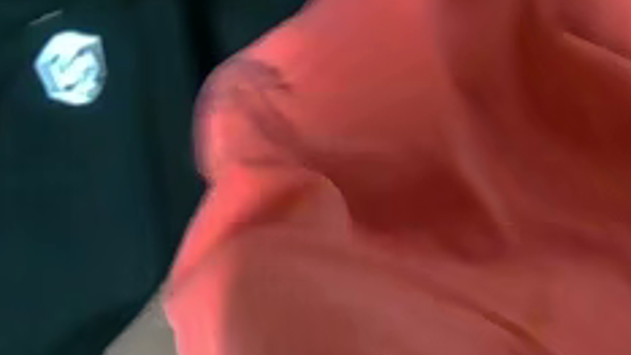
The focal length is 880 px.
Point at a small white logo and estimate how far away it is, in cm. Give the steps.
Pixel: (69, 63)
Endpoints: (70, 31), (70, 104)
Size in the image = 104 - 31 = 73 px
Real size: about 2.0 cm
Depth = focal length * real size / size in the image = 880 * 2.0 / 73 = 24.1 cm
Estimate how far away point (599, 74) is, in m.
0.29
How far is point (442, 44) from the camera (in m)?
0.27
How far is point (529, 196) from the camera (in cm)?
27.1
